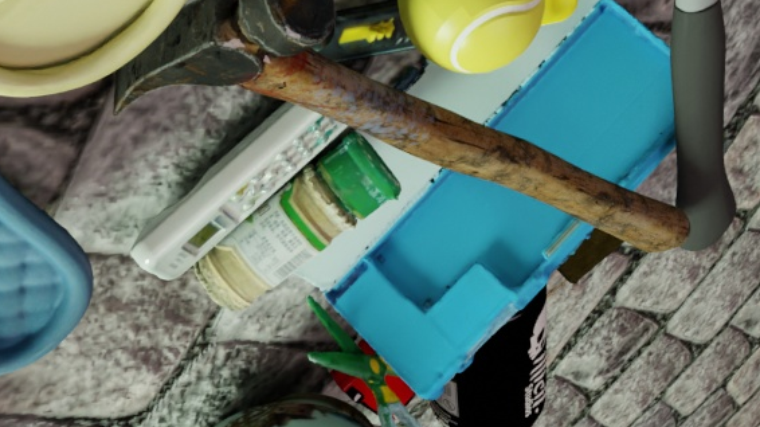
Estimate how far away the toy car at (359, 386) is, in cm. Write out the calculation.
Edge pixels: (356, 339), (413, 400)
Real size ≈ 5.6 cm
Size in pixels = √((413 − 356)² + (400 − 339)²) = 83 px
Focal length ≈ 1230 px
Depth = focal length × real size ÷ size in pixels = 1230 × 5.6 ÷ 83 = 83.0 cm
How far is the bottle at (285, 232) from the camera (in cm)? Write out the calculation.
Edge pixels: (204, 288), (381, 158)
Real size ≈ 11.2 cm
Size in pixels = √((381 − 204)² + (288 − 158)²) = 220 px
Depth = focal length × real size ÷ size in pixels = 1230 × 11.2 ÷ 220 = 62.6 cm
